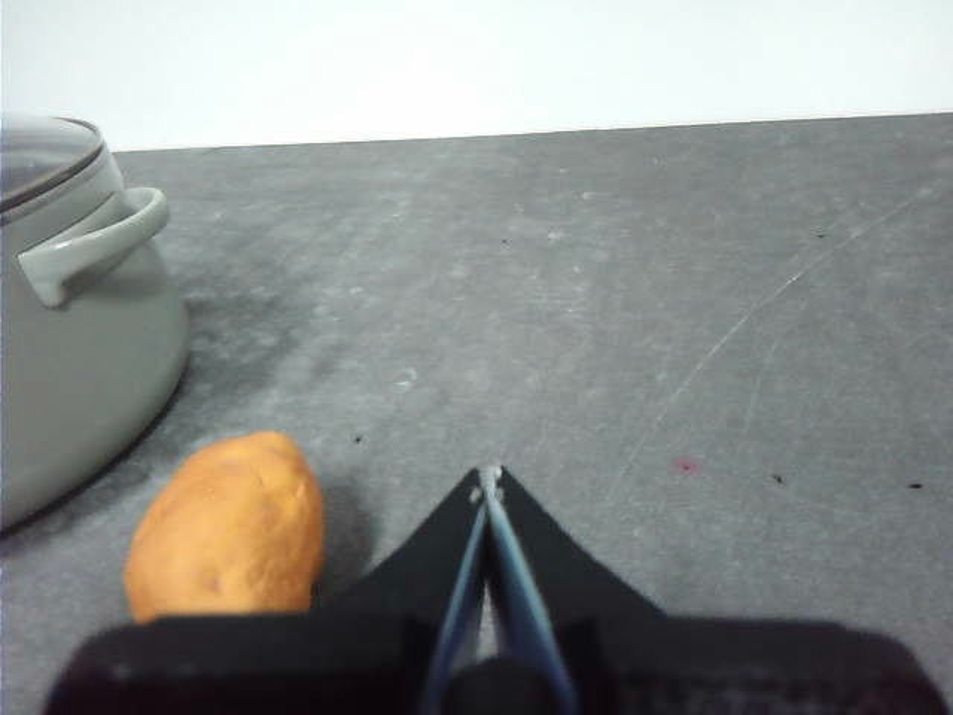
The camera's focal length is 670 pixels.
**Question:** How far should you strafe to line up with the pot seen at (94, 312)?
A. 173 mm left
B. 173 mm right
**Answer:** A

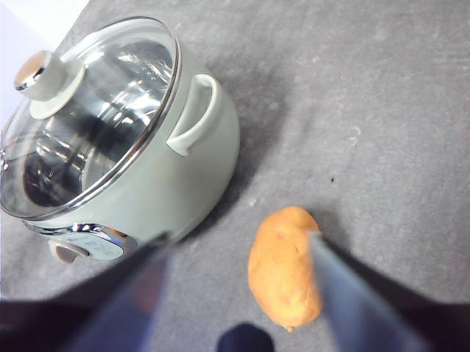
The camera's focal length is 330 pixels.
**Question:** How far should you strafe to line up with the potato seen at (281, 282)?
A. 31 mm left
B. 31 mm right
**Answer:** B

